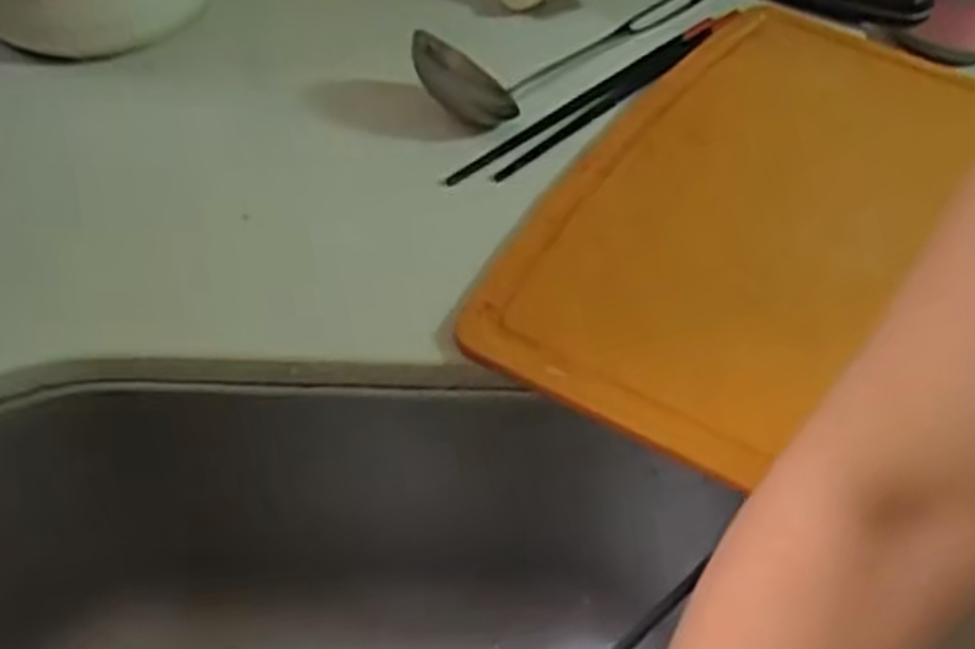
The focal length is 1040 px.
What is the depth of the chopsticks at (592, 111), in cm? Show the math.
Edge pixels: (454, 186), (706, 22)
True size ≈ 18.5 cm
Size in the image = sqrt((706 - 454)^2 + (186 - 22)^2) = 301 px
Depth = focal length * true size / size in the image = 1040 * 18.5 / 301 = 63.9 cm
